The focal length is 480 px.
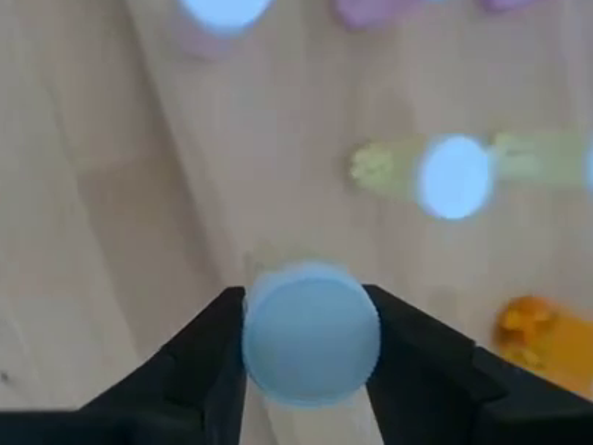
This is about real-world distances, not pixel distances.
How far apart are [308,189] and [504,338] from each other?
12.8cm

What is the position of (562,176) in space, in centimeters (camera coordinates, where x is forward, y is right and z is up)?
(18.8, 9.9, 1.7)

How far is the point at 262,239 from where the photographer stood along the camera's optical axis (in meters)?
0.20

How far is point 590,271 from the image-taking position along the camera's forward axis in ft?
0.86

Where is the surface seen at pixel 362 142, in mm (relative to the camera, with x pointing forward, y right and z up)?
(210, 28, 34)

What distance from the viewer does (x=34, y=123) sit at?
0.685 feet

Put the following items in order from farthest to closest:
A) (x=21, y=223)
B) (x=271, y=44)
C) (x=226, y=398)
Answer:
1. (x=21, y=223)
2. (x=271, y=44)
3. (x=226, y=398)

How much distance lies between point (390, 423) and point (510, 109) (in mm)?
188

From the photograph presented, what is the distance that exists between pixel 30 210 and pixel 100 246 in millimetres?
36

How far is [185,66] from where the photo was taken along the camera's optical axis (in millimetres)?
183

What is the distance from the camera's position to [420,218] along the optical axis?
0.23m

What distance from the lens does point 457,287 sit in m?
0.24

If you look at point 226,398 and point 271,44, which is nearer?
point 226,398

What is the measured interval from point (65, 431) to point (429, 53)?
21.4cm

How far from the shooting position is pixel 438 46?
0.704ft

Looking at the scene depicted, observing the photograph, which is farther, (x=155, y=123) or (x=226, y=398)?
(x=155, y=123)

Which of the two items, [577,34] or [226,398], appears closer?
[226,398]

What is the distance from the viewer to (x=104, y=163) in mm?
221

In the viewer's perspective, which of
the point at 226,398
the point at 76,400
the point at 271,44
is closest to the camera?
the point at 226,398

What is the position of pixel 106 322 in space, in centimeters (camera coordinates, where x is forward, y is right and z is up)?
(23.2, -9.6, -5.1)

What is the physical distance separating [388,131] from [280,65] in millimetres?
55

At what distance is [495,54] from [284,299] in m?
0.19

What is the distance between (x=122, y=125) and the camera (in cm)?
22.1
